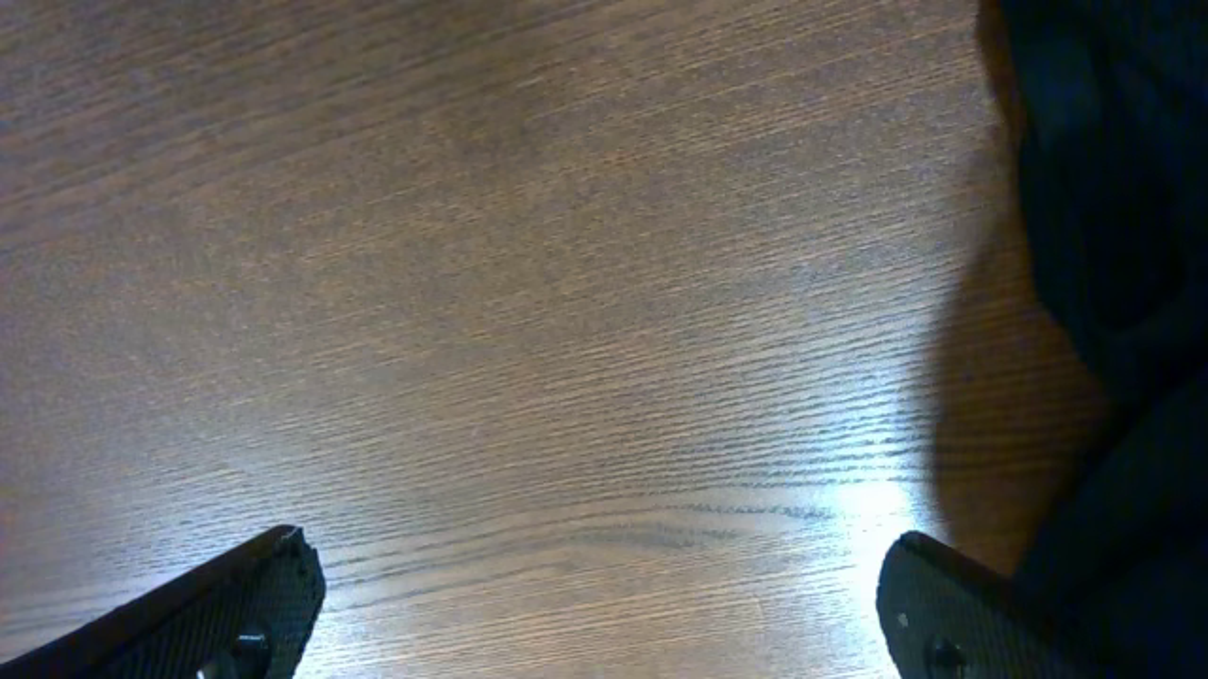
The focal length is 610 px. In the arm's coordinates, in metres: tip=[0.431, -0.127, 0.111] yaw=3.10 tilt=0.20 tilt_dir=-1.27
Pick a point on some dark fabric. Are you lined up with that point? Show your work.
Dark fabric: at (1108, 57)
Going straight down, the gripper lands at: (623, 357)
Error right in the picture ≈ 0.125 m
Error up in the picture ≈ 0.091 m
Picture right, in the arm's axes = (cos(yaw), sin(yaw)) = (cos(3.10), sin(3.10)) = (-0.999, 0.042)
Picture up, in the arm's axes = (-sin(yaw), cos(yaw)) = (-0.042, -0.999)
Move = error right × picture right + error up × picture up = 0.125 × (-0.999, 0.042) + 0.091 × (-0.042, -0.999) = (-0.129, -0.086) m
Target = tip + move = (0.431, -0.127) + (-0.129, -0.086) = (0.302, -0.213) m
Distance to move = √((-0.129)² + (-0.086)²) = 0.155 m
Lined up (within 0.02 m)? 0.155 ≥ 0.02, so no
